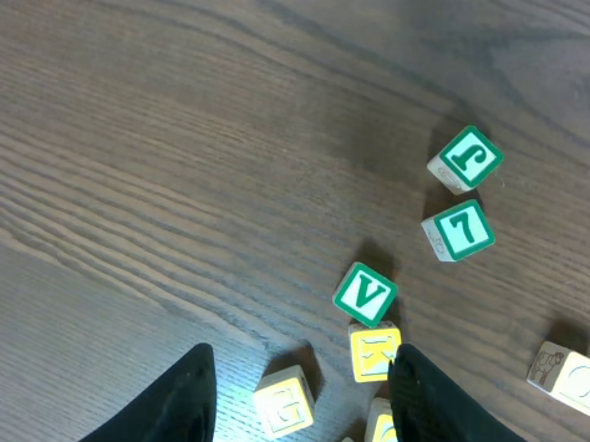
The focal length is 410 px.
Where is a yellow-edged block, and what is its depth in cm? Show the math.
Pixel: (375, 341)
Edges: (374, 329), (379, 379)
Apparent span = sqrt((379 - 374)^2 + (379 - 329)^2) = 50 px
Real span ≈ 3.0 cm
Distance from the camera = focal length * real span / apparent span = 410 * 3.0 / 50 = 24.6 cm
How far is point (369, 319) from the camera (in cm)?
24.6
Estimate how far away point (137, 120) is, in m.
0.298
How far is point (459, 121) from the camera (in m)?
0.284
